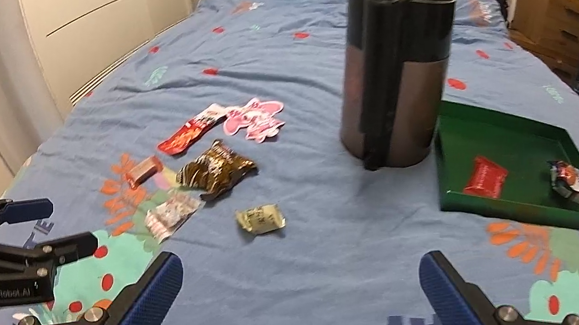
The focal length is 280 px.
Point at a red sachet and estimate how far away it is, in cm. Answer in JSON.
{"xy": [191, 135], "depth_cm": 43.6}
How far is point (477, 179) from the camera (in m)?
0.325
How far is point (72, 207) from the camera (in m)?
0.350
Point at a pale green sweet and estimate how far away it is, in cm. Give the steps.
Pixel: (260, 217)
Opposite edges: (238, 225), (283, 215)
Span in pixels = sqrt((283 - 238)**2 + (225 - 215)**2) = 46 px
Physical span ~ 5.0 cm
Depth = focal length * physical span / span in pixels = 280 * 5.0 / 46 = 30.4 cm
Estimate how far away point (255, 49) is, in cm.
67.6
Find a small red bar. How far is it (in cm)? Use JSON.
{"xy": [143, 174], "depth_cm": 38.0}
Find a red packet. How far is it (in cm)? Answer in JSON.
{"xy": [487, 178], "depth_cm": 32.4}
